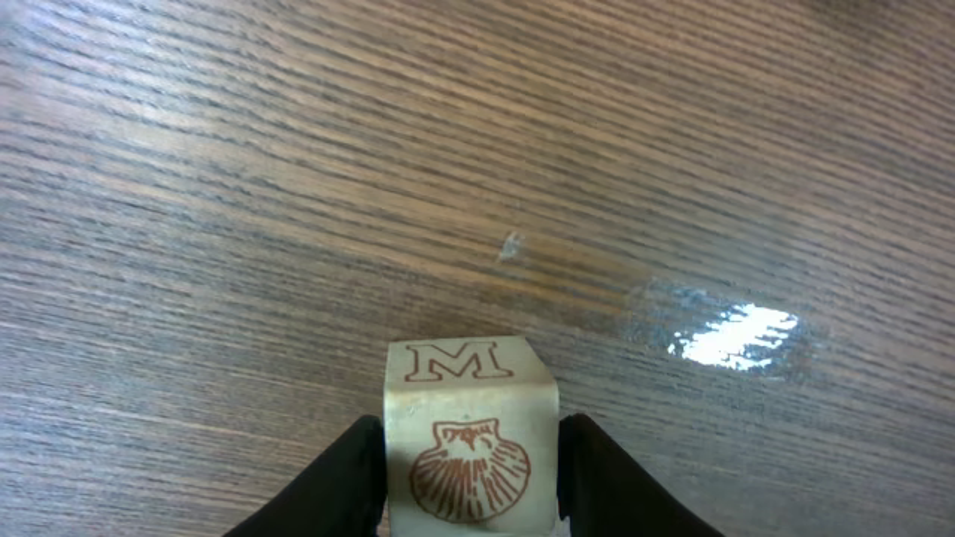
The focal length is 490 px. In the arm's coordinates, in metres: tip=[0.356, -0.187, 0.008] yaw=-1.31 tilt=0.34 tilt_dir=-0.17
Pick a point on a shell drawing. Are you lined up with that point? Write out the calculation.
Shell drawing: at (472, 470)
Where the gripper would land: (474, 440)
Gap right in the image ≈ -0.002 m
Gap up in the image ≈ 0.001 m
Image right, in the arm's axes = (cos(yaw), sin(yaw)) = (cos(-1.31), sin(-1.31)) = (0.258, -0.966)
Image up, in the arm's axes = (-sin(yaw), cos(yaw)) = (0.966, 0.258)
Move = gap right * image right + gap up * image up = -0.002 * (0.258, -0.966) + 0.001 * (0.966, 0.258) = (0.000, 0.002) m
Goal = tip + move = (0.356, -0.187) + (0.000, 0.002) = (0.356, -0.185) m
Distance to move = sqrt(0.000^2 + 0.002^2) = 0.002 m
Lined up (within 0.02 m)? 0.002 < 0.02, so yes
